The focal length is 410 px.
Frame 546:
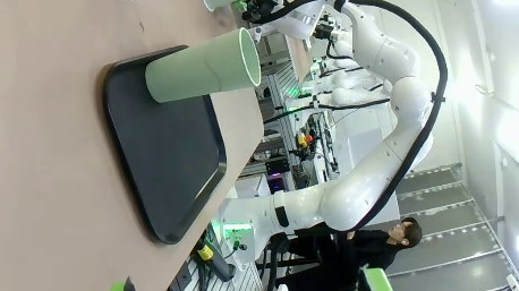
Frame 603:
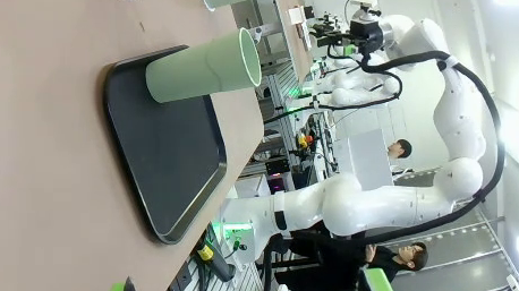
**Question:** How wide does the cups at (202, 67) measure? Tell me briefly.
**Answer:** Best guess: 7.1 centimetres.

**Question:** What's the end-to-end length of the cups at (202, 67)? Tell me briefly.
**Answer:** About 17.2 centimetres.

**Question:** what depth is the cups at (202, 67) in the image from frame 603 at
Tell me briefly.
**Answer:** Around 56.1 centimetres.

